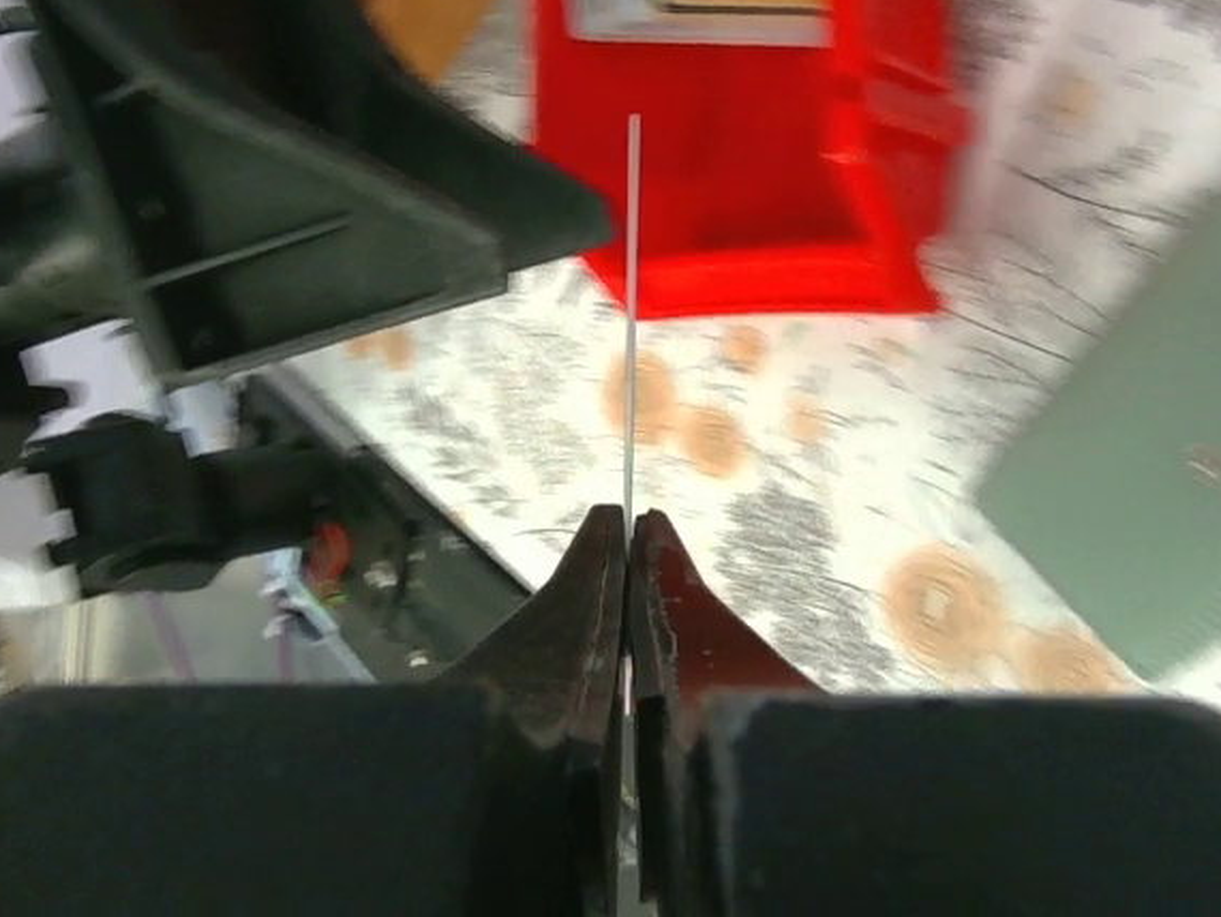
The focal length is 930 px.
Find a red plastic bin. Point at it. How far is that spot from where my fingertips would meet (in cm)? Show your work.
Where the fingertips would meet: at (631, 527), depth: about 14.9 cm
Red plastic bin: at (800, 140), depth: about 32.5 cm
Forward = object depth - fingertip depth = 32.5 - 14.9 = 17.6 cm
Right of the fingertips: about 5.8 cm
Down from the fingertips: about -11.4 cm
Distance = sqrt(forward^2 + right^2 + down^2) = sqrt(17.6^2 + 5.8^2 + (-11.4)^2) = 21.8 cm
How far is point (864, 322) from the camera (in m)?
0.316
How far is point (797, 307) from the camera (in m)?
0.293
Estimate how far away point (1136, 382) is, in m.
0.238
